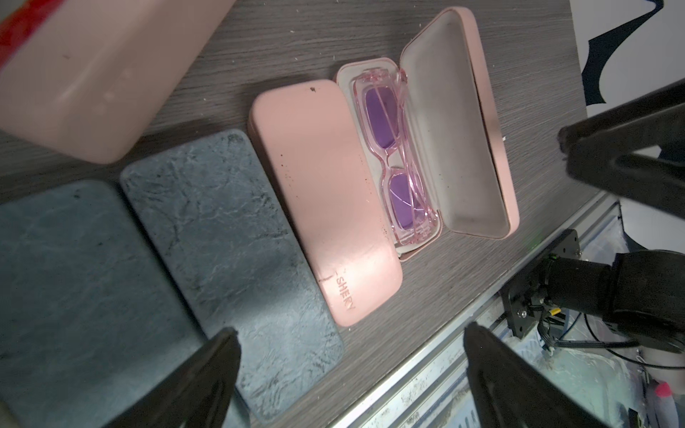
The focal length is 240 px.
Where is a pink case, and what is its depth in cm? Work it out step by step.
Pixel: (303, 131)
Edges: (283, 87), (382, 303)
Size in the image = sqrt((382 - 283)**2 + (303 - 87)**2) = 238 px
True size ~ 15.8 cm
Distance from the camera = focal length * true size / size in the image = 240 * 15.8 / 238 = 15.9 cm
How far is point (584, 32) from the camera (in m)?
0.457
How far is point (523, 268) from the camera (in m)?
0.326
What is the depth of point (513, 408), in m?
0.070
